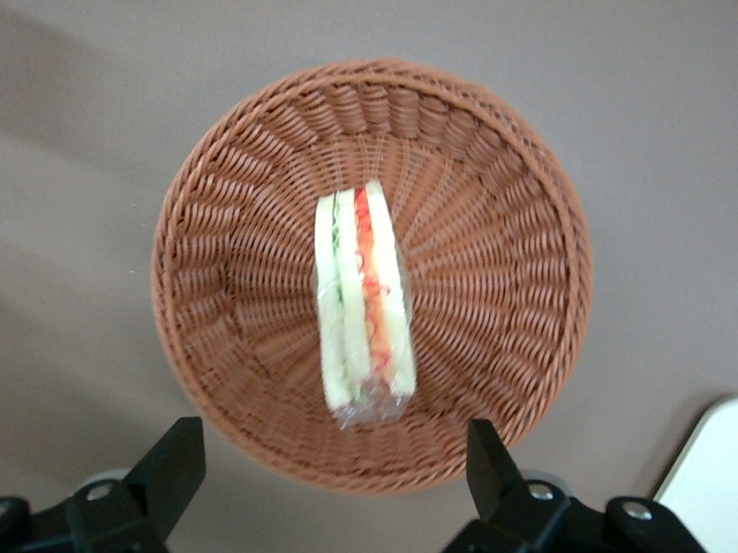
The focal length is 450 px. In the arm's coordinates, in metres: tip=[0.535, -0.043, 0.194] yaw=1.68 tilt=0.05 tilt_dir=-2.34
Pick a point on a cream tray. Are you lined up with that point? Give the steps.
Cream tray: at (708, 484)
Spot straight below the gripper: (352, 364)
Error right in the picture ~ 0.283 m
Error up in the picture ~ -0.145 m
Picture right, in the arm's axes = (cos(yaw), sin(yaw)) = (cos(1.68), sin(1.68)) = (-0.109, 0.994)
Picture up, in the arm's axes = (-sin(yaw), cos(yaw)) = (-0.994, -0.109)
Move = error right * picture right + error up * picture up = 0.283 * (-0.109, 0.994) + (-0.145) * (-0.994, -0.109) = (0.113, 0.297) m
Target = tip + move = (0.535, -0.043) + (0.113, 0.297) = (0.648, 0.254) m
Distance to move = sqrt(0.113**2 + 0.297**2) = 0.318 m
Lined up (within 0.02 m)? 0.318 >= 0.02, so no
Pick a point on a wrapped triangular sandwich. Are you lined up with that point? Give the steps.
Wrapped triangular sandwich: at (363, 308)
Spot straight below the gripper: (352, 364)
Error right in the picture ~ 0.006 m
Error up in the picture ~ 0.027 m
Picture right, in the arm's axes = (cos(yaw), sin(yaw)) = (cos(1.68), sin(1.68)) = (-0.109, 0.994)
Picture up, in the arm's axes = (-sin(yaw), cos(yaw)) = (-0.994, -0.109)
Move = error right * picture right + error up * picture up = 0.006 * (-0.109, 0.994) + 0.027 * (-0.994, -0.109) = (-0.027, 0.003) m
Target = tip + move = (0.535, -0.043) + (-0.027, 0.003) = (0.508, -0.040) m
Distance to move = sqrt((-0.027)**2 + 0.003**2) = 0.027 m
Lined up (within 0.02 m)? 0.027 >= 0.02, so no
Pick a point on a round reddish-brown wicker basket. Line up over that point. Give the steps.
Round reddish-brown wicker basket: at (231, 207)
Spot straight below the gripper: (352, 364)
Error right in the picture ~ -0.094 m
Error up in the picture ~ 0.087 m
Picture right, in the arm's axes = (cos(yaw), sin(yaw)) = (cos(1.68), sin(1.68)) = (-0.109, 0.994)
Picture up, in the arm's axes = (-sin(yaw), cos(yaw)) = (-0.994, -0.109)
Move = error right * picture right + error up * picture up = -0.094 * (-0.109, 0.994) + 0.087 * (-0.994, -0.109) = (-0.076, -0.103) m
Target = tip + move = (0.535, -0.043) + (-0.076, -0.103) = (0.459, -0.146) m
Distance to move = sqrt((-0.076)**2 + (-0.103)**2) = 0.128 m
Lined up to begin with (within 0.02 m)? 0.128 >= 0.02, so no
